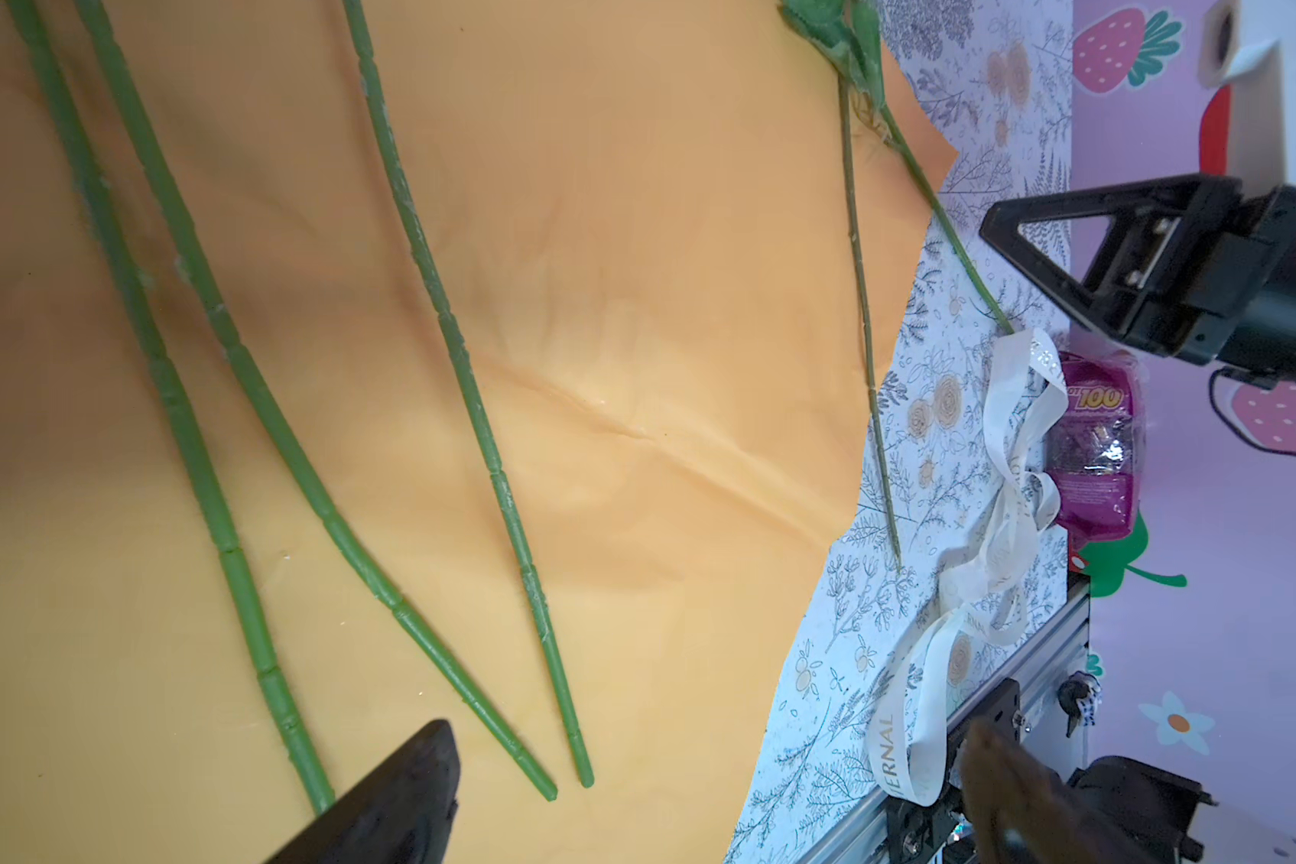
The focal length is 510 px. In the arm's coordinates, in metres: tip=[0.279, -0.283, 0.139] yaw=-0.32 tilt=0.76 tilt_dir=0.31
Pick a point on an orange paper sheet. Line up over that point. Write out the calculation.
Orange paper sheet: at (614, 114)
Where the gripper would land: (502, 582)
Offset right in the image ≈ 0.046 m
Offset up in the image ≈ 0.174 m
Image right, in the arm's axes = (cos(yaw), sin(yaw)) = (cos(-0.32), sin(-0.32)) = (0.949, -0.315)
Image up, in the arm's axes = (-sin(yaw), cos(yaw)) = (0.315, 0.949)
Move = offset right · image right + offset up · image up = 0.046 · (0.949, -0.315) + 0.174 · (0.315, 0.949) = (0.098, 0.151) m
New position = tip + move = (0.279, -0.283) + (0.098, 0.151) = (0.377, -0.132) m
Distance to move = √(0.098² + 0.151²) = 0.180 m
Lined up before the move (within 0.02 m)? 0.180 ≥ 0.02, so no
